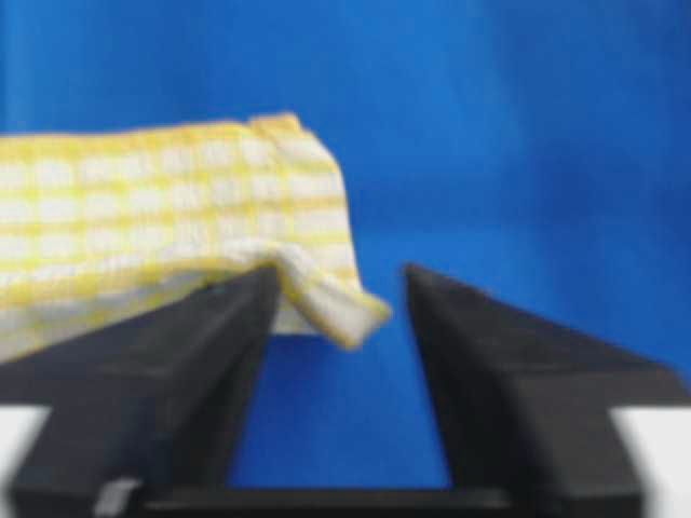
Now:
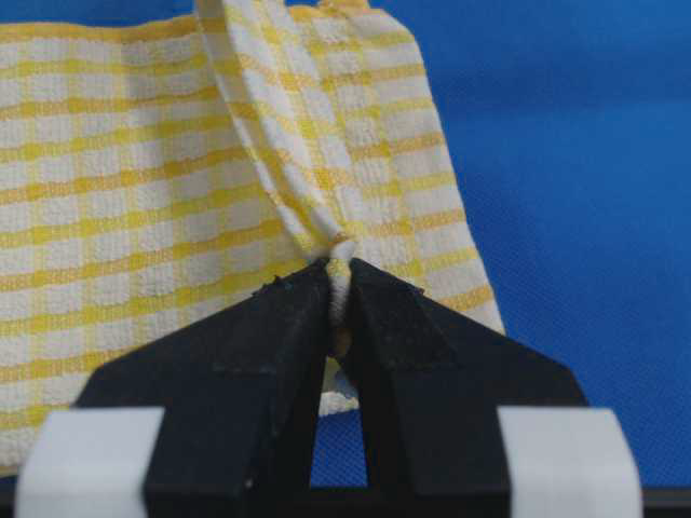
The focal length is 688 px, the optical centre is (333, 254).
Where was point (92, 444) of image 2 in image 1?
on the gripper
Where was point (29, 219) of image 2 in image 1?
out of view
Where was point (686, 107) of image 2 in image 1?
[507, 233]
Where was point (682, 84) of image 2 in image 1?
[505, 210]
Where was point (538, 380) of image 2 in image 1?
on the gripper
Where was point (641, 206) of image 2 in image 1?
hidden
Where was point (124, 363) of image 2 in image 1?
on the gripper
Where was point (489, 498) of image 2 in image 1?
on the gripper
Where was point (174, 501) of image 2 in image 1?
on the gripper
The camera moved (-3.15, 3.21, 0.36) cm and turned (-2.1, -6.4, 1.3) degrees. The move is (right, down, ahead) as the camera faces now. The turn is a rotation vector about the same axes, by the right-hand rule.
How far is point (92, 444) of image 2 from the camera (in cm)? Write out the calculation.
Same point in image 1: it moves with the camera, so can't triangulate
Estimated depth ≈ 8.8 cm
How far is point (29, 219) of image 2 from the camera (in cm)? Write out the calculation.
Same point in image 1: out of view, so can't triangulate
Estimated depth ≈ 19.5 cm
